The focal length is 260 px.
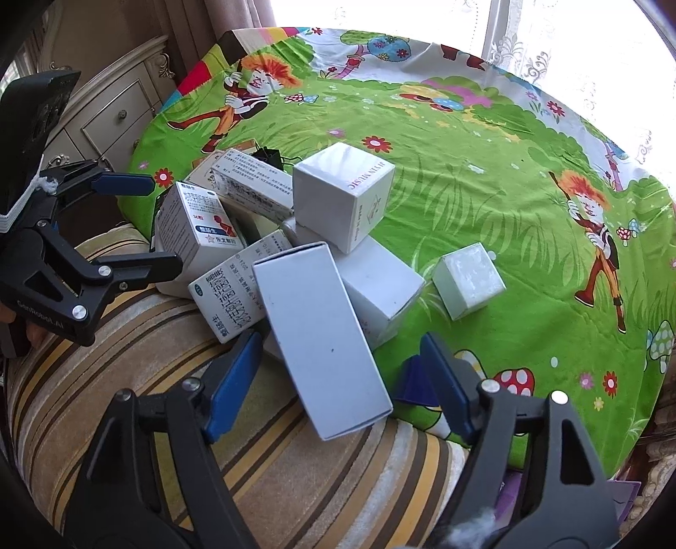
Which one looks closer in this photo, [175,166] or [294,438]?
[294,438]

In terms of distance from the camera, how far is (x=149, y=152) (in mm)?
283

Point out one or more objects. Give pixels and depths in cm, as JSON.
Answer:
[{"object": "striped cushion", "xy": [148, 359], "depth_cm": 11.9}]

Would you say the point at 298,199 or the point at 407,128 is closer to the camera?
the point at 298,199

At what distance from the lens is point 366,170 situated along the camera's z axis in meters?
0.127

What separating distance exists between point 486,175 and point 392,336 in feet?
0.753

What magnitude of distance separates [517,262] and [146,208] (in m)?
0.429

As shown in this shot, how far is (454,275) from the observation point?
0.174 metres

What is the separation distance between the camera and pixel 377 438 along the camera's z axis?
0.124 meters

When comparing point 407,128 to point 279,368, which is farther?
point 407,128

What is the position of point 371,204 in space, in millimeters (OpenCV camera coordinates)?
(15, -30, 133)

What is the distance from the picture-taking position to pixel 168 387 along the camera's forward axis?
0.360 ft

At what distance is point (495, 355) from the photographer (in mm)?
173

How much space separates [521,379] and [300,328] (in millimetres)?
189

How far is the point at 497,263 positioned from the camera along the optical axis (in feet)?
0.695

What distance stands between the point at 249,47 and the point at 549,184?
1.852 feet

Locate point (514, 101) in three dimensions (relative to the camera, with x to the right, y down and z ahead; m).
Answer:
(0.337, -0.316, 0.351)

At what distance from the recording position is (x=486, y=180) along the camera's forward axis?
266mm
